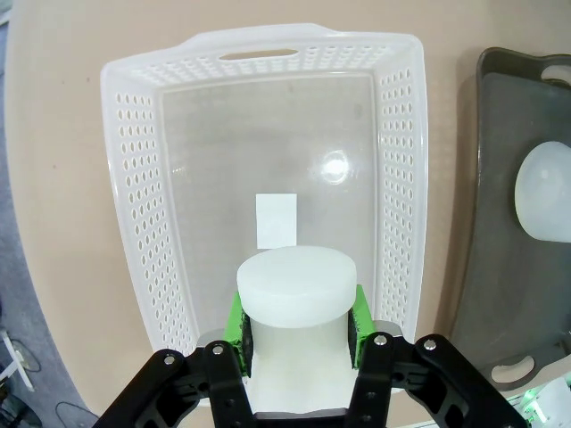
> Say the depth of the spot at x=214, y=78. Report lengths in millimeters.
236 mm.
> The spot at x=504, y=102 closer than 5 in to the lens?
No.
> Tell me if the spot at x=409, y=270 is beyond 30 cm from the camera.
No.
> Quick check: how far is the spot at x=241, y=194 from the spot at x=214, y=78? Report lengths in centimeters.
9.9 cm.
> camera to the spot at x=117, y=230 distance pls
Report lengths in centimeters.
28.0 cm.
